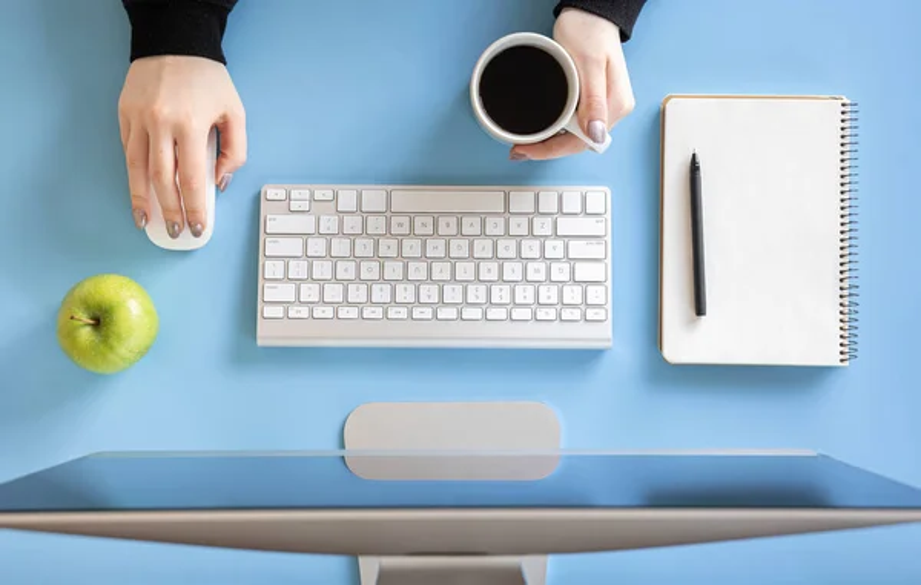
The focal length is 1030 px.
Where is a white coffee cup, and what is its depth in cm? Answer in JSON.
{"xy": [571, 92], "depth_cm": 74.8}
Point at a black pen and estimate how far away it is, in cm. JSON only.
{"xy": [697, 238], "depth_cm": 81.5}
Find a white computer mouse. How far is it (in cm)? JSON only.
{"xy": [209, 203], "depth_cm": 82.2}
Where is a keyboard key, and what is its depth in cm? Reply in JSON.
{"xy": [447, 201], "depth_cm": 82.2}
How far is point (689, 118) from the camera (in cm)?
82.6
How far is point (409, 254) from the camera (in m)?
0.821
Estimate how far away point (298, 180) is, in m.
0.836
